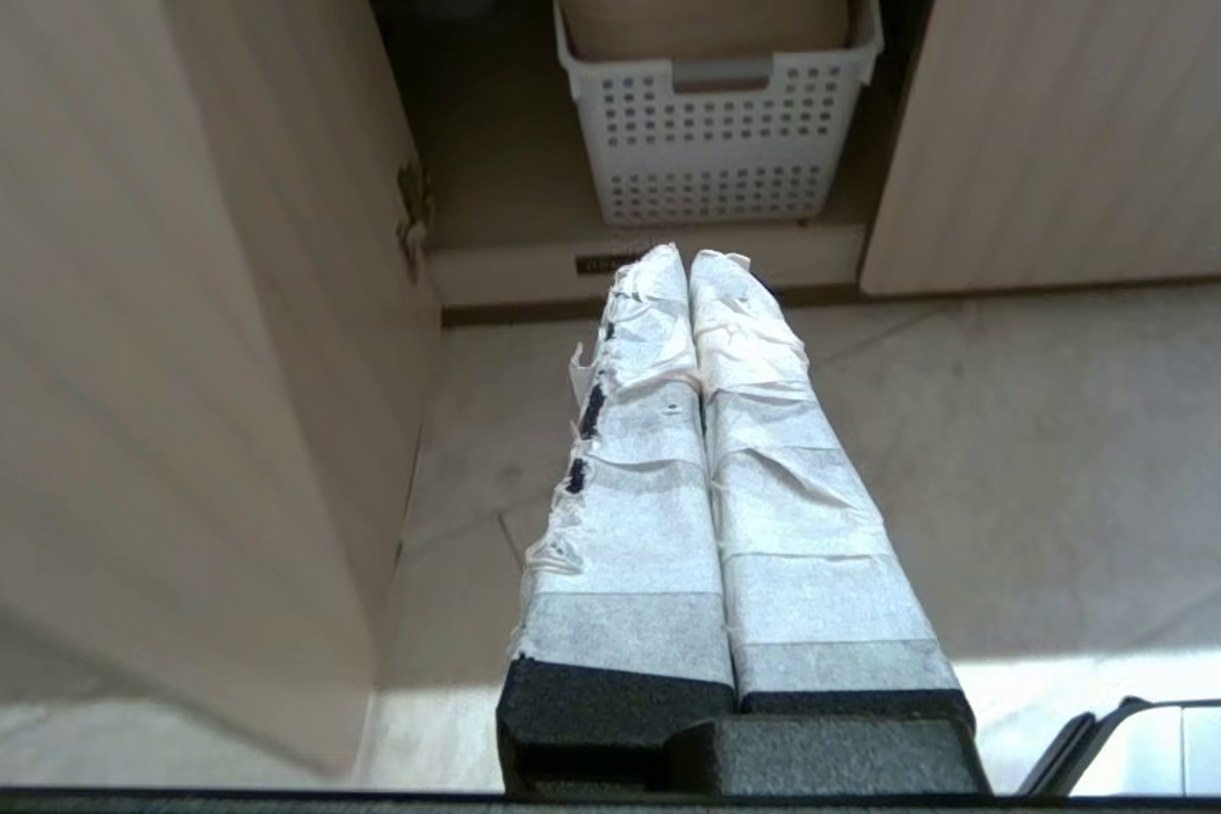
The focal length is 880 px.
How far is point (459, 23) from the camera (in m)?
1.067
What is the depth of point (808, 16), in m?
0.712
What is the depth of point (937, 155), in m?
0.680
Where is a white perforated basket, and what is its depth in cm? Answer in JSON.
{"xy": [720, 128], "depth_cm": 74.3}
